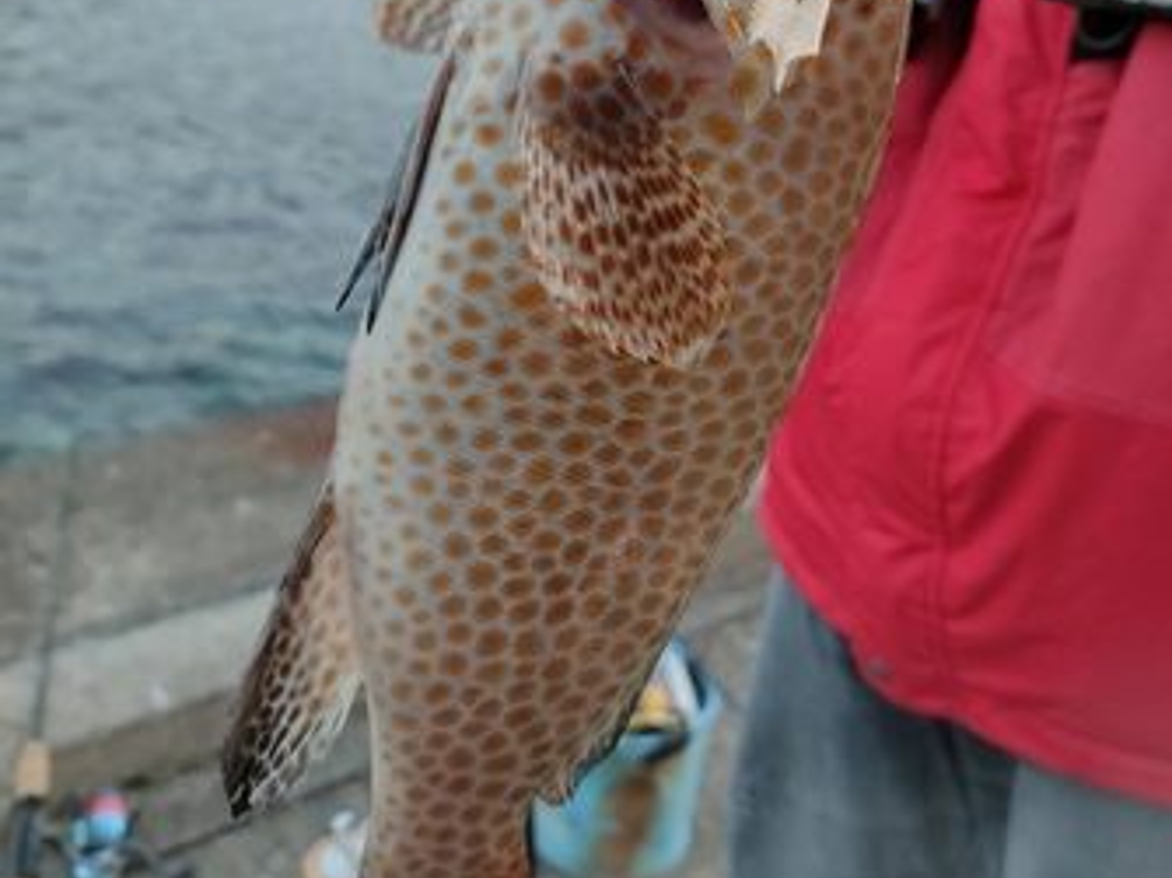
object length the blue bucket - 0.23 m.
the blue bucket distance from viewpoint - 1.68 m.
